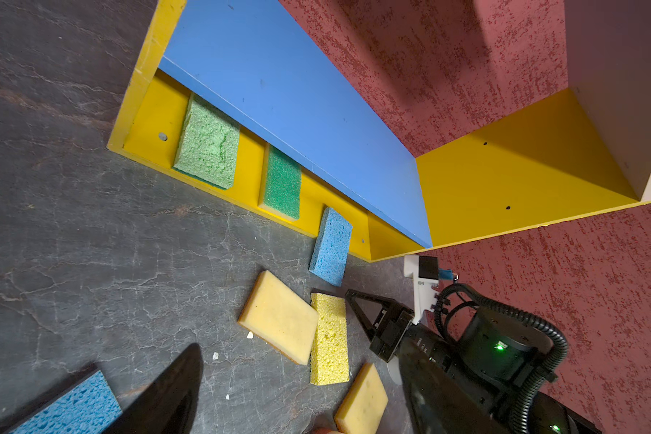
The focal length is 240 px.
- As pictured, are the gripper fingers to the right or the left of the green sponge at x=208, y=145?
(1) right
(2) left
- 1
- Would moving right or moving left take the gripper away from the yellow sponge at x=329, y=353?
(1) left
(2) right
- 1
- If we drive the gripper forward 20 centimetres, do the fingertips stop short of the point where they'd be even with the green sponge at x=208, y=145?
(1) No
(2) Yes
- 2
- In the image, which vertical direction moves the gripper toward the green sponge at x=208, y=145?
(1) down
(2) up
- 2
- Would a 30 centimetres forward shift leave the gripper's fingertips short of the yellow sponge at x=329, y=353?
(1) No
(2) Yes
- 1
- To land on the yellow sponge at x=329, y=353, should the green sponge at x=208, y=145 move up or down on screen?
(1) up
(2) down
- 2
